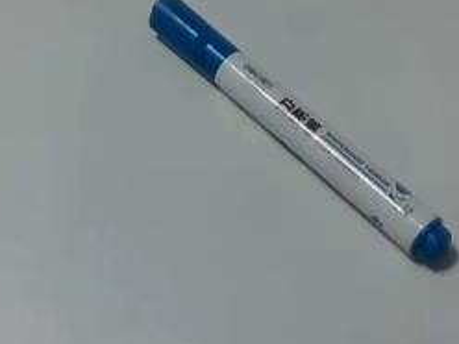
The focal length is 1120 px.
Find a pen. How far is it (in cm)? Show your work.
Pixel: (302, 126)
Edges: (155, 2), (447, 257)
Span in the image = sqrt((447 - 155)^2 + (257 - 2)^2) = 388 px
True span ≈ 14.0 cm
Distance = focal length * true span / span in the image = 1120 * 14.0 / 388 = 40.4 cm
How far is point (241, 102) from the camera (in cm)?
39.9
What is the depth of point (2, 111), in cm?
40.2
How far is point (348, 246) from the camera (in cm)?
37.7
